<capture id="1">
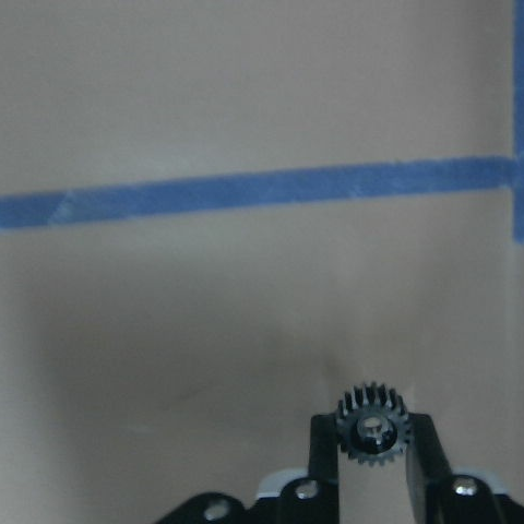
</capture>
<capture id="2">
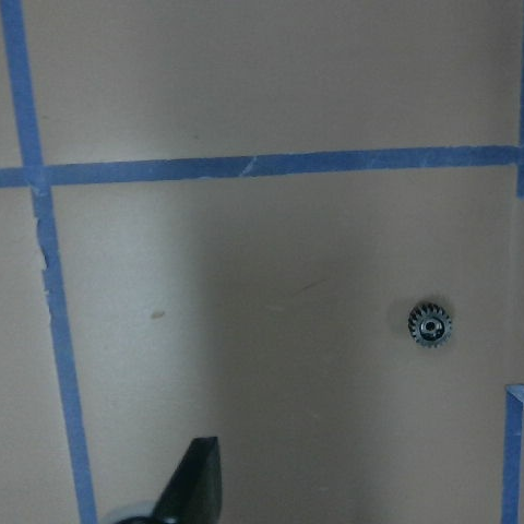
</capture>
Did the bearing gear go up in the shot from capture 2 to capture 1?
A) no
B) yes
A
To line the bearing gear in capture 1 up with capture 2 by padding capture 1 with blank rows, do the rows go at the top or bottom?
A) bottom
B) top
A
